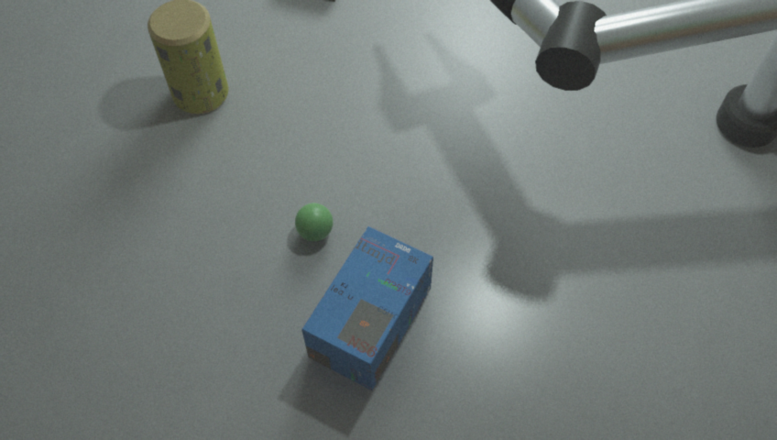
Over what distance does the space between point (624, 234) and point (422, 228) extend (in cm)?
21.3

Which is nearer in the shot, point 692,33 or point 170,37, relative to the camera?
point 692,33

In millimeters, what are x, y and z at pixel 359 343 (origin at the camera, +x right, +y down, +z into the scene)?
(-26, 110, 738)

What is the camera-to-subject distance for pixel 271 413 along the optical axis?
2.547 feet

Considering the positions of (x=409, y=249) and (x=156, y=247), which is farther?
(x=156, y=247)

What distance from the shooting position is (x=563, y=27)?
0.702m

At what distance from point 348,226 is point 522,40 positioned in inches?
13.22

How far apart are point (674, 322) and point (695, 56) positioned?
35.9 cm

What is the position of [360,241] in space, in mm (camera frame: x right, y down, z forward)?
(-27, 21, 792)

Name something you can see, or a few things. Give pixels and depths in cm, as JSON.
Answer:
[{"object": "ball", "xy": [313, 222], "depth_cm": 84.0}, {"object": "can", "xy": [189, 55], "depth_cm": 87.3}]

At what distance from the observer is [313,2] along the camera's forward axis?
1.051 metres

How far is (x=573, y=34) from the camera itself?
0.693m

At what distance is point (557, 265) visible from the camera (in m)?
0.855

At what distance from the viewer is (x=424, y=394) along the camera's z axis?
2.575 feet

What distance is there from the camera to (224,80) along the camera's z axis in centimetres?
94.7

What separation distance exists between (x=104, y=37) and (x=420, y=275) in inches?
21.00

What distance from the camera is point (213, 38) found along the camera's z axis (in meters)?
0.893

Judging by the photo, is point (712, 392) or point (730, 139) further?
point (730, 139)
